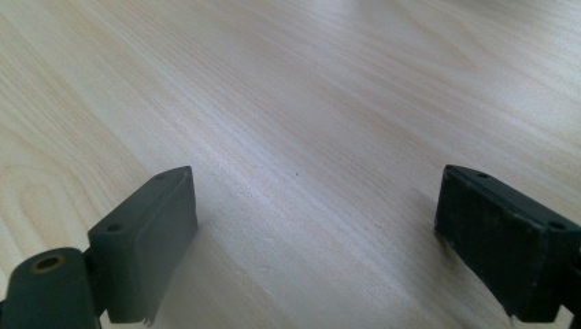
Let me know the depth of the spot at pixel (363, 178).
11.0 centimeters

From where the camera is, is the spot at pixel (435, 240) the more distant one compared to the spot at pixel (469, 100)?
No

Does the spot at pixel (113, 163) fall at a range of less than 5 centimeters from the camera?
No

I want to know how far the spot at pixel (228, 141) is from the camera.
11.8 centimeters

quick q: the spot at pixel (344, 237) under 20 centimeters from the cam?
Yes

